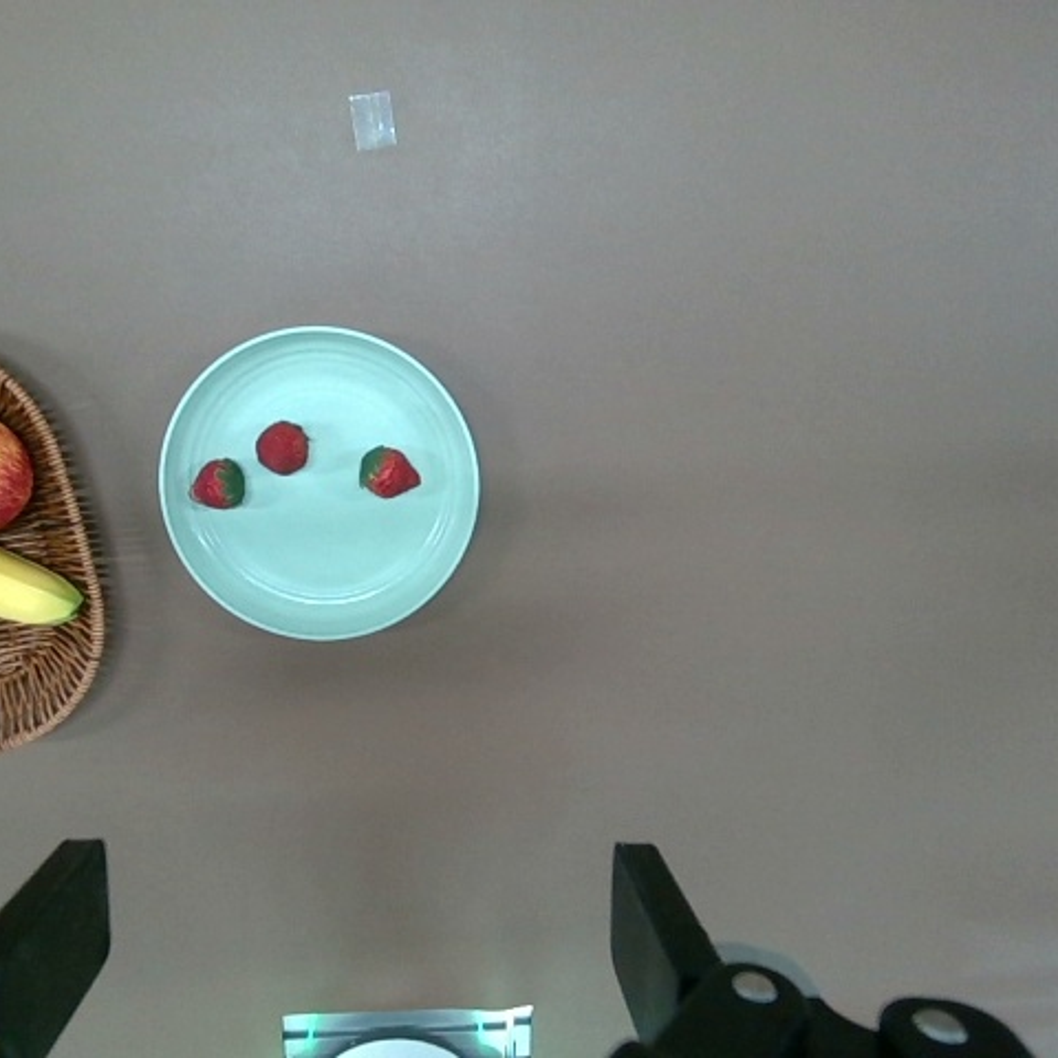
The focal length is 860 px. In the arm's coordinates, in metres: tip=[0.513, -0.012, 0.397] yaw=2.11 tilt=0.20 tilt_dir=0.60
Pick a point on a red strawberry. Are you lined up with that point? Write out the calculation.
Red strawberry: at (389, 472)
Spot straight below the gripper: (389, 469)
Error right in the image ~ -0.001 m
Error up in the image ~ -0.002 m
Image right, in the arm's axes = (cos(yaw), sin(yaw)) = (cos(2.11), sin(2.11)) = (-0.513, 0.858)
Image up, in the arm's axes = (-sin(yaw), cos(yaw)) = (-0.858, -0.513)
Move = error right * image right + error up * image up = -0.001 * (-0.513, 0.858) + (-0.002) * (-0.858, -0.513) = (0.002, 0.000) m
New position = tip + move = (0.513, -0.012) + (0.002, 0.000) = (0.515, -0.012) m
Length of the move = sqrt(0.002**2 + 0.000**2) = 0.002 m
Lined up (within 0.02 m)? 0.002 < 0.02, so yes
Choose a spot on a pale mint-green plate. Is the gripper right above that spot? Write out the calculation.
Pale mint-green plate: at (318, 560)
Spot straight below the gripper: (389, 469)
Error right in the image ~ -0.050 m
Error up in the image ~ -0.066 m
Image right, in the arm's axes = (cos(yaw), sin(yaw)) = (cos(2.11), sin(2.11)) = (-0.513, 0.858)
Image up, in the arm's axes = (-sin(yaw), cos(yaw)) = (-0.858, -0.513)
Move = error right * image right + error up * image up = -0.050 * (-0.513, 0.858) + (-0.066) * (-0.858, -0.513) = (0.082, -0.009) m
New position = tip + move = (0.513, -0.012) + (0.082, -0.009) = (0.595, -0.021) m
Length of the move = sqrt(0.082**2 + (-0.009)**2) = 0.082 m
Lined up (within 0.02 m)? 0.082 >= 0.02, so no
